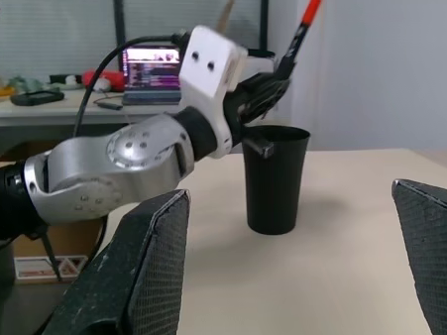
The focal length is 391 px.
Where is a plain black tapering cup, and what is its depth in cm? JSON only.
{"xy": [276, 182], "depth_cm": 41.9}
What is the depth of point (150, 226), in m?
0.07
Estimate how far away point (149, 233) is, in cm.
7.2
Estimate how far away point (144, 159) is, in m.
0.30
